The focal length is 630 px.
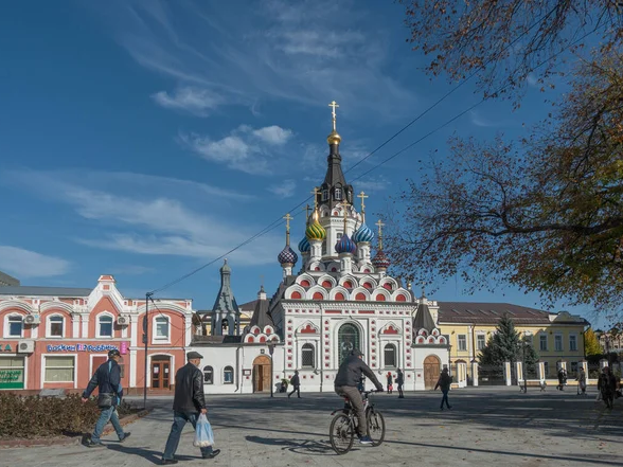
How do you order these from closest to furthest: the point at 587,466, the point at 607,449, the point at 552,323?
the point at 587,466
the point at 607,449
the point at 552,323

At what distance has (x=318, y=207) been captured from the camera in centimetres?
5784

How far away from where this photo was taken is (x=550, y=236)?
18.1m

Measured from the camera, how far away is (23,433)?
12.2 meters

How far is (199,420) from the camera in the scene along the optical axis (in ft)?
31.9

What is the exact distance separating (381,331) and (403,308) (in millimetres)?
2620

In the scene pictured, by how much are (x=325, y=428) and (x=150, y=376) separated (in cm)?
3062

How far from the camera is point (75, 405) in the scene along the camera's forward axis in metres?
13.9

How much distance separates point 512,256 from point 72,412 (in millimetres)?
12562

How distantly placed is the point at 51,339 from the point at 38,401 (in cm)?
2999

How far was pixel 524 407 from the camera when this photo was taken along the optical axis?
22.4m

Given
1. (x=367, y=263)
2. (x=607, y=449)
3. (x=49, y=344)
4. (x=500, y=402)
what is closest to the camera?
(x=607, y=449)

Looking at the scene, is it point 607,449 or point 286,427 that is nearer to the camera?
point 607,449

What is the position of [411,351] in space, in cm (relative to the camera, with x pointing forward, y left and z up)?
(4876, -772, -907)

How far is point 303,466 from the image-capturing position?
922 cm

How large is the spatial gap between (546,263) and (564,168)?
3.28 metres

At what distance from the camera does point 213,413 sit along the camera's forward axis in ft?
69.2

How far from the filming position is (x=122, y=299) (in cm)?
4335

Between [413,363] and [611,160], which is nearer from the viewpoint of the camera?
[611,160]

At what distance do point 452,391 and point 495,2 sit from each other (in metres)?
35.1

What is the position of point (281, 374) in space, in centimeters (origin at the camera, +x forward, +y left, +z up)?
(4590, 219, -1023)

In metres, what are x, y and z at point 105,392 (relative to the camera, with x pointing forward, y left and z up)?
(11.71, 3.82, -2.95)
